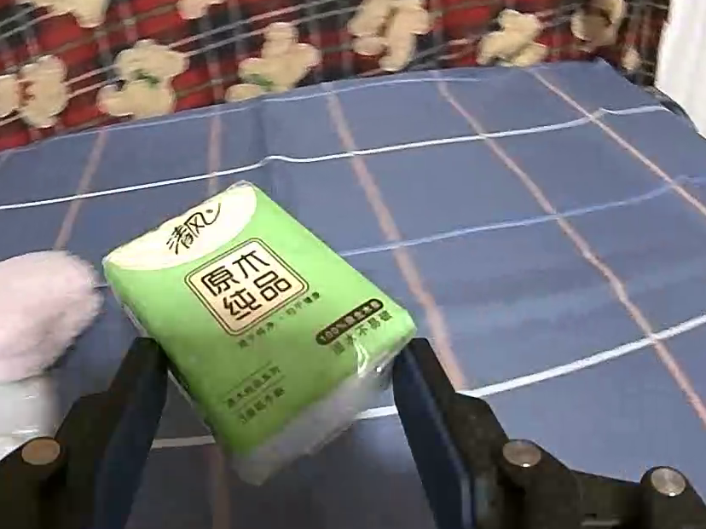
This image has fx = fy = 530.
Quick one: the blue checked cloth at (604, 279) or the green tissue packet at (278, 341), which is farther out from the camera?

blue checked cloth

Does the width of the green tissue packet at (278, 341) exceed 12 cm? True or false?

False

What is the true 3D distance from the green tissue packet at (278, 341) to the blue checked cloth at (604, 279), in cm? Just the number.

17.6

